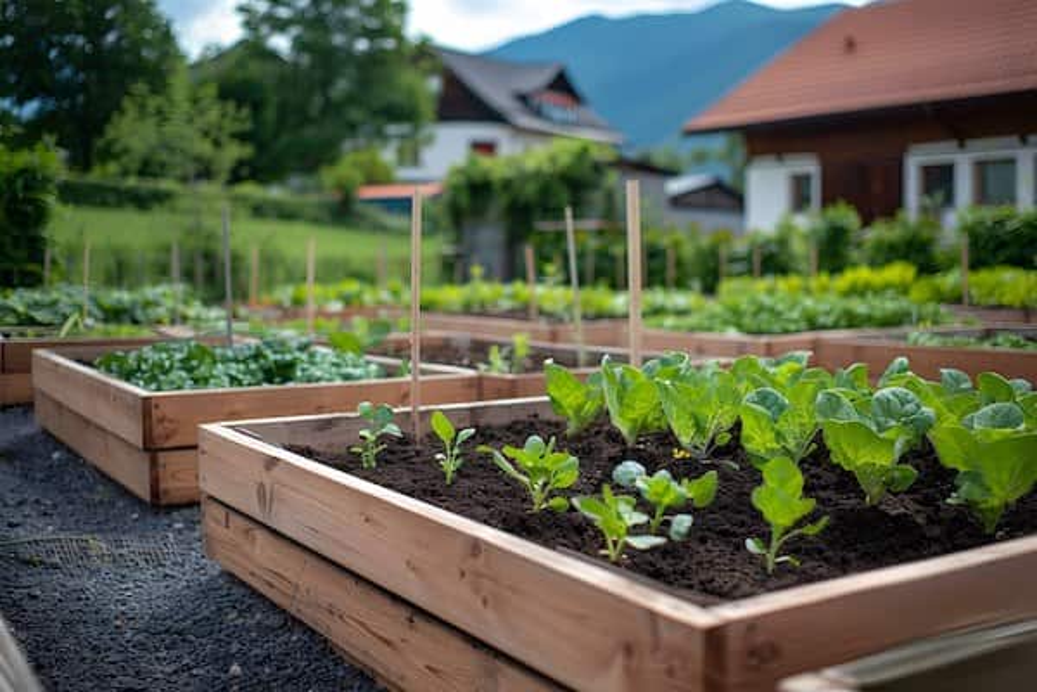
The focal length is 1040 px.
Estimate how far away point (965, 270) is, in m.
5.084
